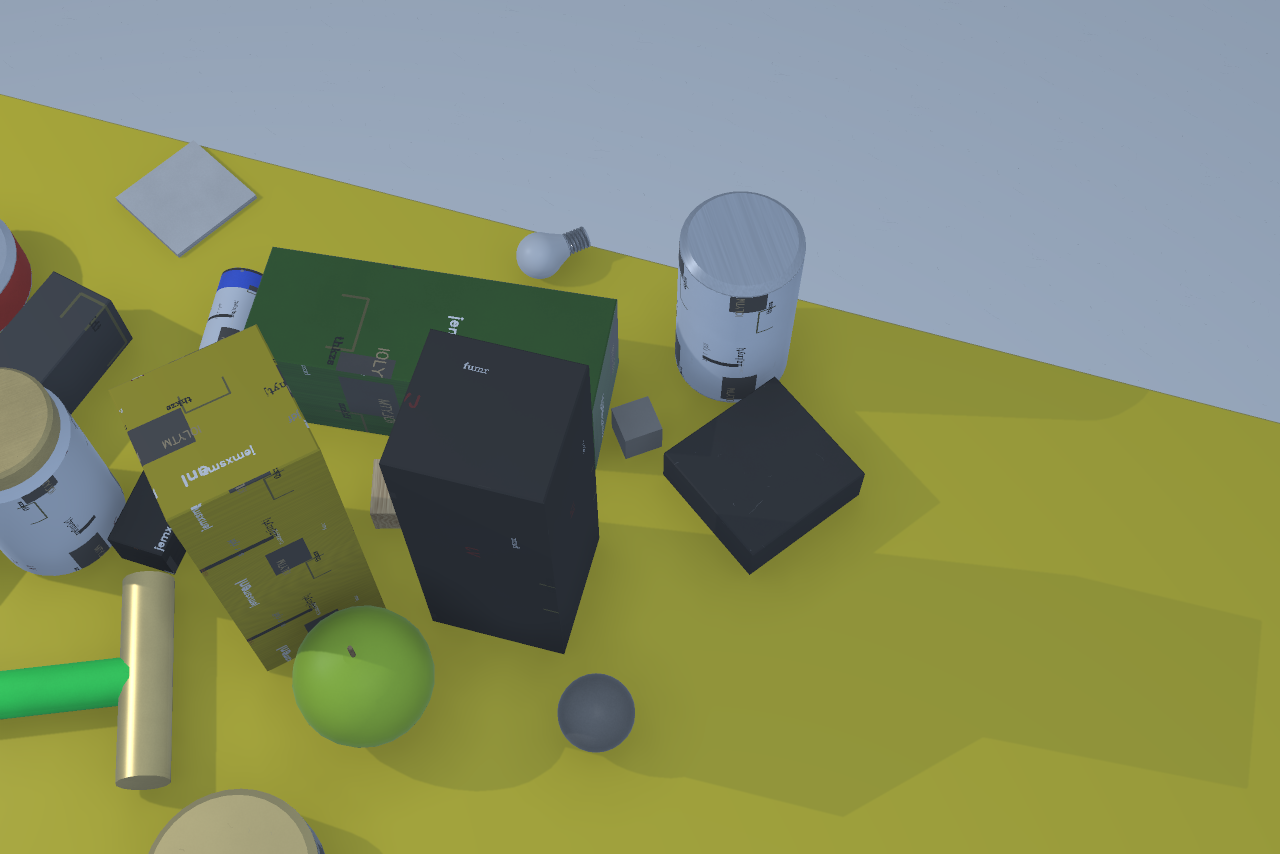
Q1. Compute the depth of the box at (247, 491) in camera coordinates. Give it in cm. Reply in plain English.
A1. Somewhere near 65.4 centimeters.

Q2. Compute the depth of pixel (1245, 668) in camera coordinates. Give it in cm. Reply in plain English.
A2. Somewhere near 81.6 centimeters.

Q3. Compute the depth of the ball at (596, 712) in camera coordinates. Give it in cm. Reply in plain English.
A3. Somewhere near 76.5 centimeters.

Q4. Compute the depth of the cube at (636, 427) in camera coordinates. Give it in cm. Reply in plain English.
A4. Somewhere near 85.7 centimeters.

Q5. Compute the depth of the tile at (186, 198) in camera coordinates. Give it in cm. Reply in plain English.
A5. Somewhere near 95.2 centimeters.

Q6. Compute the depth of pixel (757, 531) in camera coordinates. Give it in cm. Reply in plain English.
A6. Somewhere near 82.1 centimeters.

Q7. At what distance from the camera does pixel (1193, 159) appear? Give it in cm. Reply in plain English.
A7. Estimated at 213.1 centimeters.

